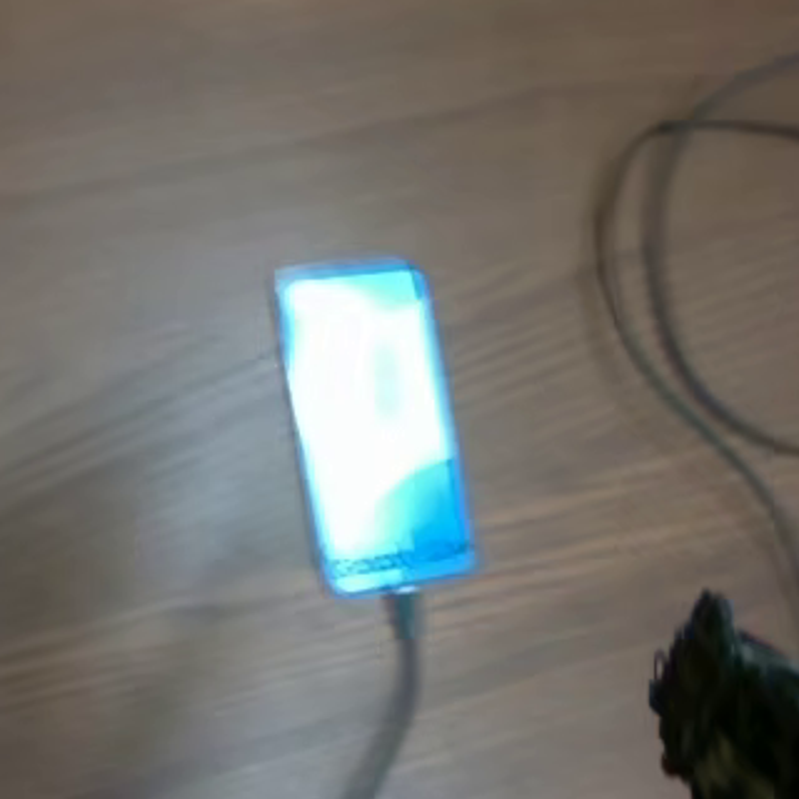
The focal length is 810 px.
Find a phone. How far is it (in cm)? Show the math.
Location: (358, 335)
Endpoints: (347, 263), (401, 588)
Span in the image = sqrt((401 - 347)^2 + (588 - 263)^2) = 329 px
True span: about 16.4 cm
Distance = focal length * true span / span in the image = 810 * 16.4 / 329 = 40.4 cm
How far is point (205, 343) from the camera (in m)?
0.404
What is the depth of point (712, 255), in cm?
46.3
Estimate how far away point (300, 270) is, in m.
0.419
